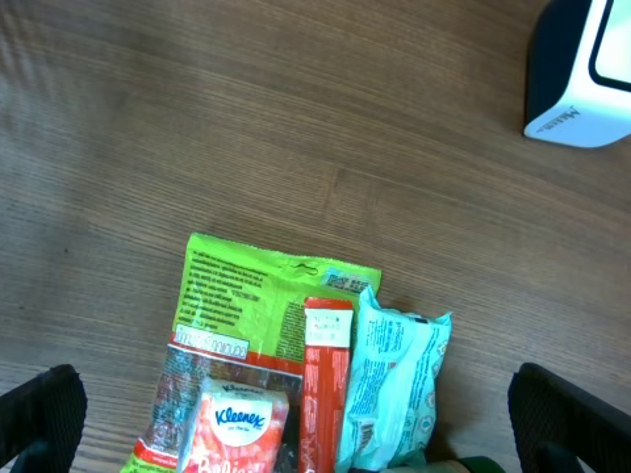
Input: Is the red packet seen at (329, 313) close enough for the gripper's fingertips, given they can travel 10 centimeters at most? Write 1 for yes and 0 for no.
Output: 0
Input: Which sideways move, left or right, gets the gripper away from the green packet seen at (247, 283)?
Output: right
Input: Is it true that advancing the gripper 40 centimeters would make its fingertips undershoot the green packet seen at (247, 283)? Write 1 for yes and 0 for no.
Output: 0
